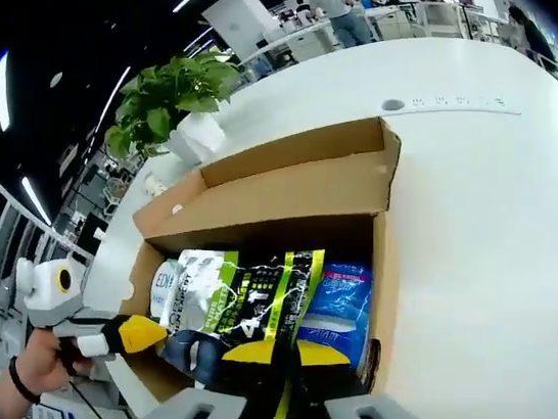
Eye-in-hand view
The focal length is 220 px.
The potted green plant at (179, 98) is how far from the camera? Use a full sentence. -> The range from the camera to the potted green plant at (179, 98) is 39.9 cm.
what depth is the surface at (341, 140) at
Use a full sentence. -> Seen from the camera, the surface at (341, 140) lies at a depth of 23.7 cm.
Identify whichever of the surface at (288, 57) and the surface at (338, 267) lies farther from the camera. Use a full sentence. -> Comparing the surface at (288, 57) with the surface at (338, 267), the object at greater depth is the surface at (288, 57).
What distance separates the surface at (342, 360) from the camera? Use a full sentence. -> The depth of the surface at (342, 360) is 7.5 cm.
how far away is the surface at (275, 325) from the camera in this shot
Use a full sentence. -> The distance from the camera to the surface at (275, 325) is 11.5 cm.
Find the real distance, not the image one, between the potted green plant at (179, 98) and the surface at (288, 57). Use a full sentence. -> The surface at (288, 57) lies at a distance from the potted green plant at (179, 98) of about 409.3 cm.
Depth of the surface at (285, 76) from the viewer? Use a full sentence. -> Relative to the camera, the surface at (285, 76) sits at a depth of 70.8 cm.
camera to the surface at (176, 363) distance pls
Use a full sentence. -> The surface at (176, 363) sits 12.9 cm from the camera.
